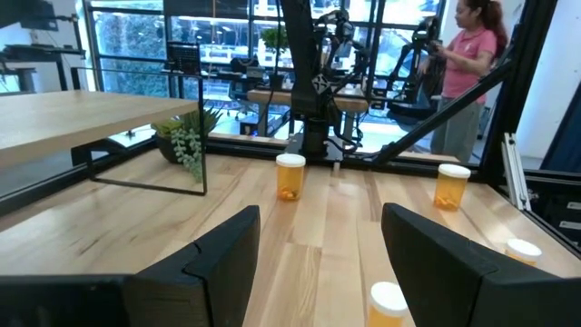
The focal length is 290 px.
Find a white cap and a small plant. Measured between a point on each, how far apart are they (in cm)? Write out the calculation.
White cap: at (289, 160), depth ≈ 45.1 cm
Small plant: at (269, 34), depth ≈ 205.7 cm
Offset in the image plane ≈ 92.6 cm
Depth offset = 205.7 − 45.1 = 160.6 cm
Total distance = √(offset in the image plane² + depth offset²) = √(92.6² + 160.6²) = 185.4 cm
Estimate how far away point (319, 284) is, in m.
0.294
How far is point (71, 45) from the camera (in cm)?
352.1
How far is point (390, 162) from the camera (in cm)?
62.3
